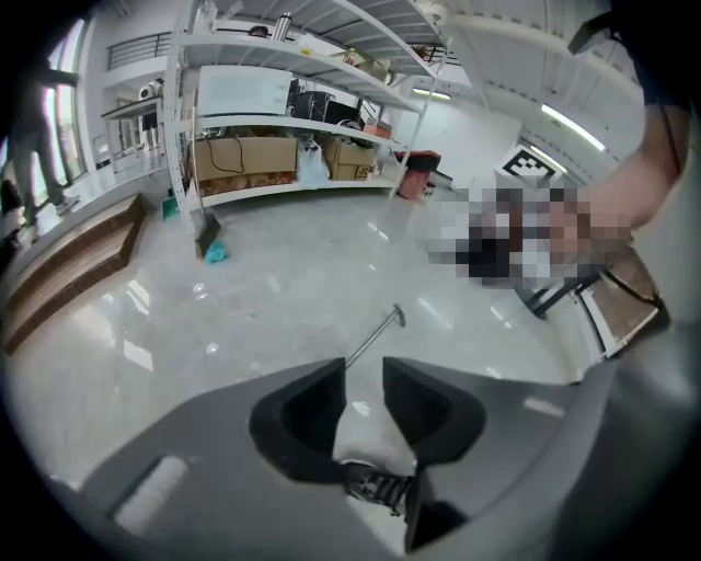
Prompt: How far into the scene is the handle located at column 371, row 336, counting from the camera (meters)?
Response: 0.611 meters

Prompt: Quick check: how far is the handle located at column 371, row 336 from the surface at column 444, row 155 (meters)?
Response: 5.130 meters

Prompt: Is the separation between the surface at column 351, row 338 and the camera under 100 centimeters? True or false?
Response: True

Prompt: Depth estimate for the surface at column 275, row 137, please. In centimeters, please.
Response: 67.0 centimeters

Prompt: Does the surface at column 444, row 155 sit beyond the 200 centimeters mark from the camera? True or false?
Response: True

